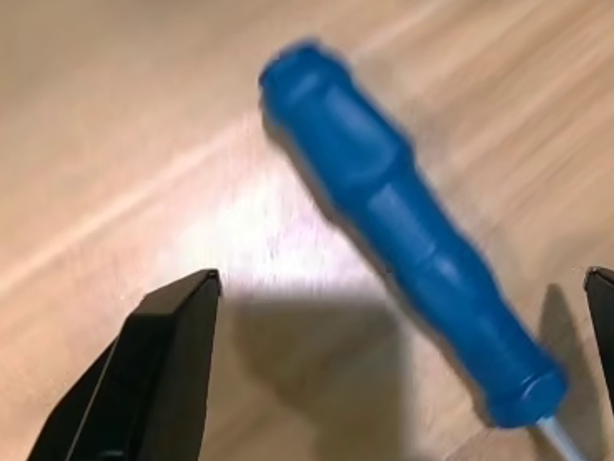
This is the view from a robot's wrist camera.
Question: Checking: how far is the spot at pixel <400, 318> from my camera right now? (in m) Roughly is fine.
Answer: Around 0.15 metres.

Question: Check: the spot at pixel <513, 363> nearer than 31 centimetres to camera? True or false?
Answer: true

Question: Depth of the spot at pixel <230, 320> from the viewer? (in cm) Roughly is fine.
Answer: Close to 16 centimetres.

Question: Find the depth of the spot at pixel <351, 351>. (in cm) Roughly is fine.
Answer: It's about 15 centimetres away.

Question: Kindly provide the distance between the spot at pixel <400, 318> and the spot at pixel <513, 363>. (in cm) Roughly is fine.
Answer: Just about 3 centimetres.

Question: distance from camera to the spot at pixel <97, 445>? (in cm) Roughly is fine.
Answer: About 8 centimetres from the camera.

